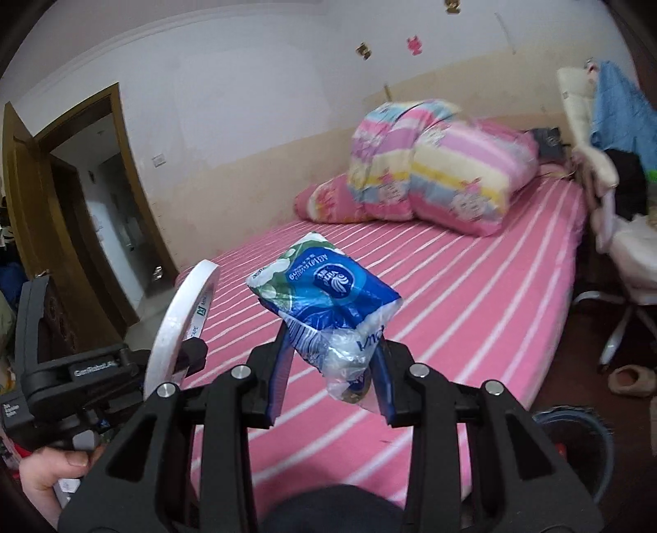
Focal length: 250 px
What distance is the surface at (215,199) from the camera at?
The surface at (215,199) sits about 163.2 cm away.
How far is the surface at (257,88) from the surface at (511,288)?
About 207.5 cm apart.
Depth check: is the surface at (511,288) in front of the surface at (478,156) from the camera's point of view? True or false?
true
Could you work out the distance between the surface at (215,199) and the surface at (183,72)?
About 108.7 cm apart.
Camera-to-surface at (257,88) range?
It's roughly 158.7 cm from the lens.
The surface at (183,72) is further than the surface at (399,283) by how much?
The surface at (183,72) is 68.5 cm farther back.
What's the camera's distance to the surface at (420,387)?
The camera is 7.0 cm from the surface at (420,387).
